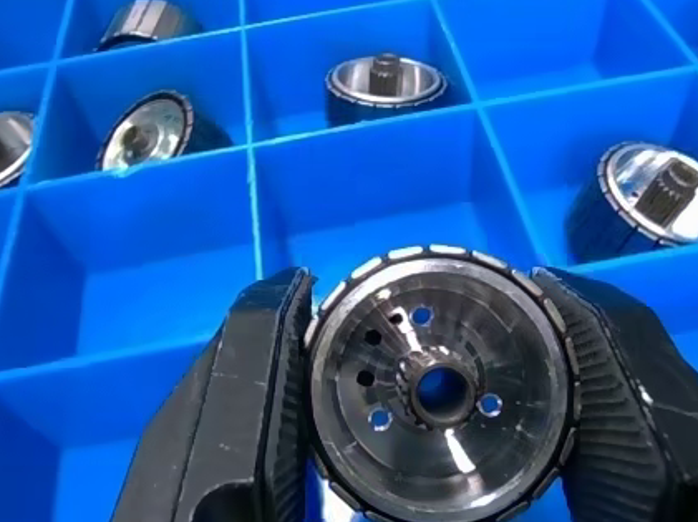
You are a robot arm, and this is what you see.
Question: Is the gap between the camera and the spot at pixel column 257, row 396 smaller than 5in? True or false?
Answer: true

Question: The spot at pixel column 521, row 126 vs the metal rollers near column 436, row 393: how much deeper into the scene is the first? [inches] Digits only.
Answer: 2.6

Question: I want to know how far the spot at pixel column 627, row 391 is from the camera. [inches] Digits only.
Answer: 2.7

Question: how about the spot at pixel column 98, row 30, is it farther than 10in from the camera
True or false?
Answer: false

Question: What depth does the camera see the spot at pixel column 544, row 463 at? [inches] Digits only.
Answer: 3.1

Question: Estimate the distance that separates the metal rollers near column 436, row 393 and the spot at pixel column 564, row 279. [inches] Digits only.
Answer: 1.0

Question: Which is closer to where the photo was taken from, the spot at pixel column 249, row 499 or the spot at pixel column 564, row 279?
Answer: spot at pixel column 249, row 499

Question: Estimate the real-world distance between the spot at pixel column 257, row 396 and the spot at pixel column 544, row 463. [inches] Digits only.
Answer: 1.4

